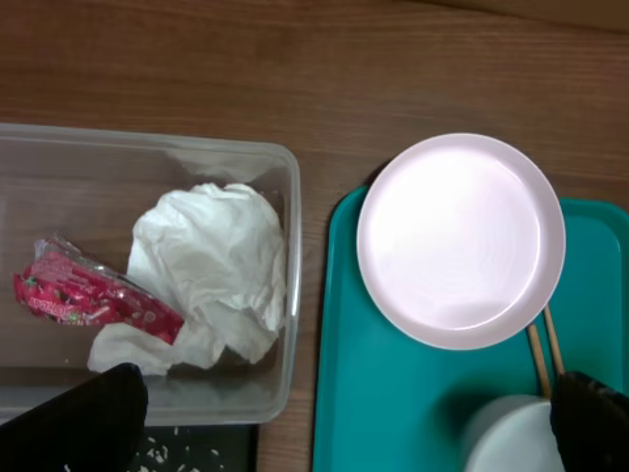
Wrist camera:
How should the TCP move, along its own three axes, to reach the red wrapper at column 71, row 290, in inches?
8.5 inches to the left, then 4.2 inches down, then 8.0 inches forward.
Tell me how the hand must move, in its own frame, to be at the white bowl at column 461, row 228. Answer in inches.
4.0 inches to the right, then 3.6 inches down, then 11.1 inches forward.
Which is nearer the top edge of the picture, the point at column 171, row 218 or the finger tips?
The point at column 171, row 218.
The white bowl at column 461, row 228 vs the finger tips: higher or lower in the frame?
Higher.
